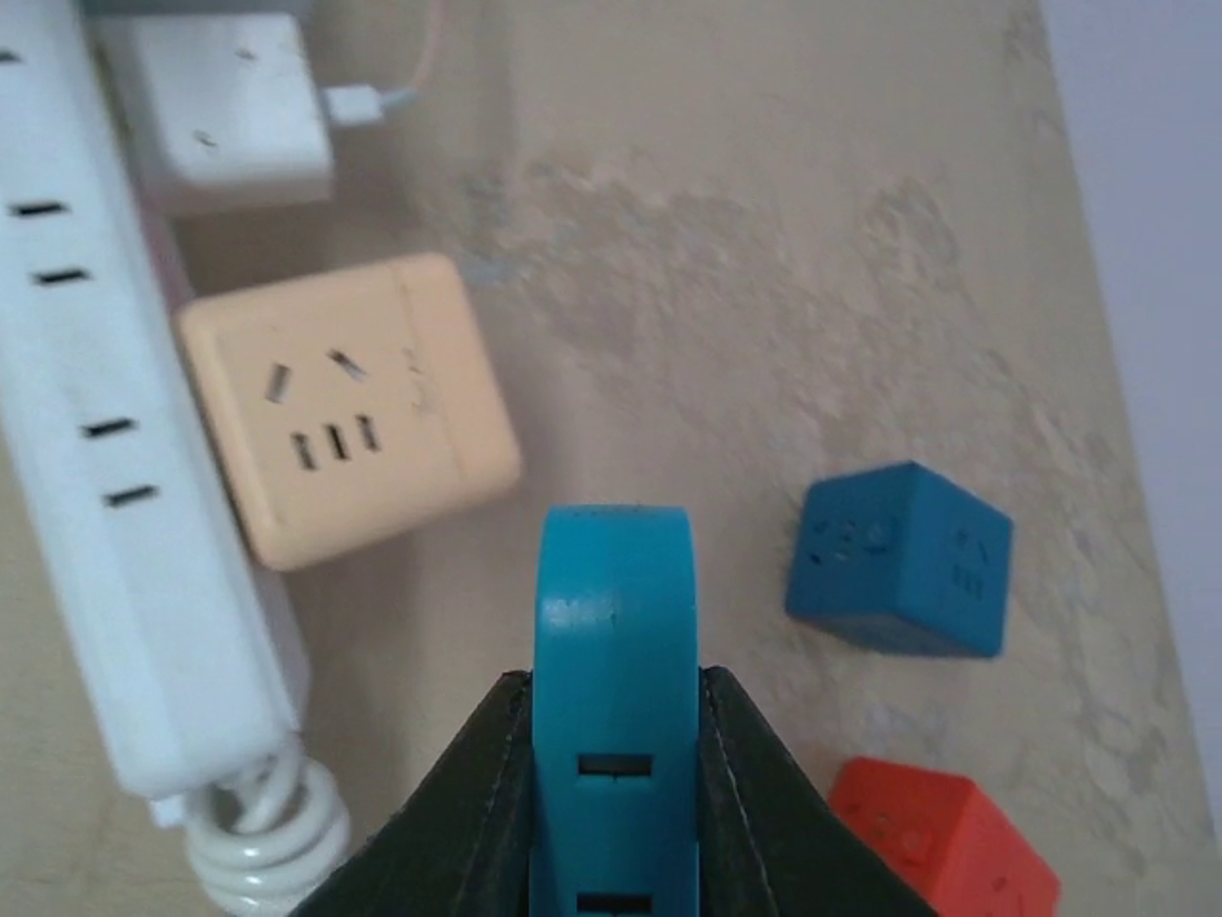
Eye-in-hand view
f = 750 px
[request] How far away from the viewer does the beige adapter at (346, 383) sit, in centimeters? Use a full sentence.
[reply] The depth of the beige adapter at (346, 383) is 15.5 cm.
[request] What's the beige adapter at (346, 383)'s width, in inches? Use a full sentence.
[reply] The physical width of the beige adapter at (346, 383) comes out to 2.3 in.
